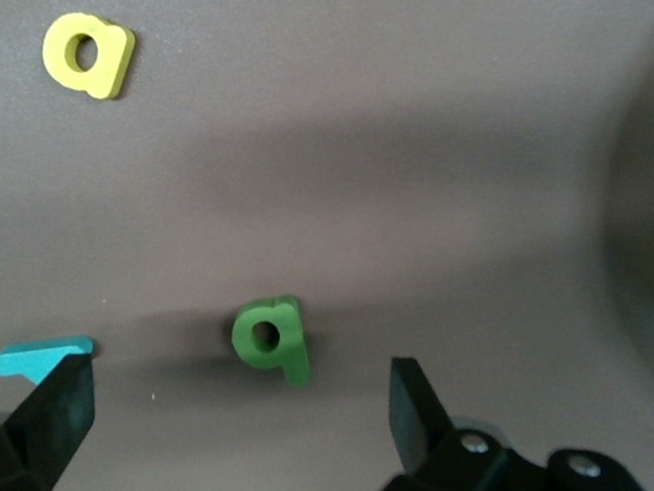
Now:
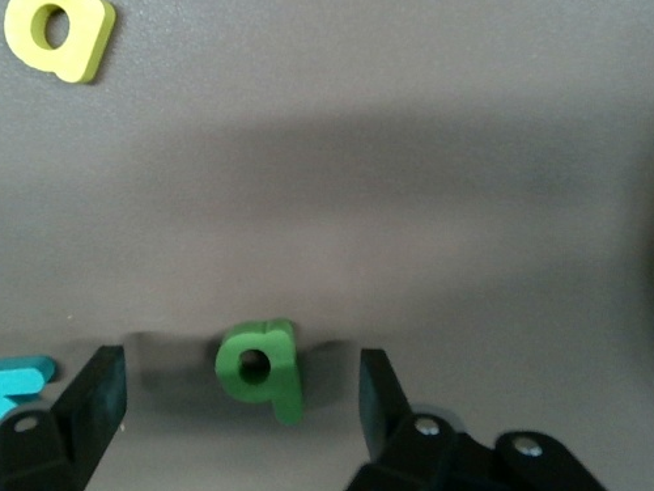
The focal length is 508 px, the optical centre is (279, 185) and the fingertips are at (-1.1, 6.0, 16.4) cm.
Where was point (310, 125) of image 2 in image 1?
[305, 126]
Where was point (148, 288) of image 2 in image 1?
[171, 273]
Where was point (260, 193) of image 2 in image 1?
[265, 186]
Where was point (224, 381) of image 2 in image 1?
[239, 350]
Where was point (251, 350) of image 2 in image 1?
[262, 322]
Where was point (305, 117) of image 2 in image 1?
[300, 119]
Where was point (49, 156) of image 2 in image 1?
[82, 162]
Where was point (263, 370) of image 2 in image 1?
[273, 340]
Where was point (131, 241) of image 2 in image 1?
[155, 233]
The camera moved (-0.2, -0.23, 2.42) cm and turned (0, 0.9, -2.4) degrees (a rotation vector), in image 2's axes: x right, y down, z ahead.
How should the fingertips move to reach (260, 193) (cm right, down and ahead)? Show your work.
Match in image 1: (265, 186)
Lens distortion: small
Without the rotation = (265, 186) rotated by (0, -0.9, 2.4) degrees = (257, 185)
Parallax in y = 185 - 193 = -8 px, too small to triangulate
Depth by eye ≈ 15.1 cm
Right of the camera = (x - centre x) × depth / focal length = (260 - 279) × 15.1 / 508 = -0.6 cm
Down from the camera = (y - centre y) × depth / focal length = (193 - 185) × 15.1 / 508 = 0.2 cm
From the fingertips = (right, down, depth) - fingertips = (-0.6, 0.2, 15.1) - (-1.1, 6.0, 16.4) = (0.5, -5.8, -1.3) cm
Between the fingers? no
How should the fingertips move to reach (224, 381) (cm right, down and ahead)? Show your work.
Match in image 1: (239, 350)
Lens distortion: small
Without the rotation = (239, 350) rotated by (0, -0.9, 2.4) degrees = (224, 348)
Parallax in y = 348 - 381 = -33 px
Pixels from centre = 348 - 185 = 163 px
Depth = (focal length × move down - pixels from centre × move ahead) / parallax = (508 × (-0.23) - 163 × 2.42) / (-33) = (-116.84 - 394.46) / (-33) = -511.3 / (-33) = 15.5 cm
Right of the camera = (x - centre x) × depth / focal length = (224 - 279) × 15.5 / 508 = -1.7 cm
Down from the camera = (y - centre y) × depth / focal length = (381 - 185) × 15.5 / 508 = 6.0 cm
From the fingertips = (right, down, depth) - fingertips = (-1.7, 6.0, 15.5) - (-1.1, 6.0, 16.4) = (-0.6, 0.0, -0.9) cm
Between the fingers? yes
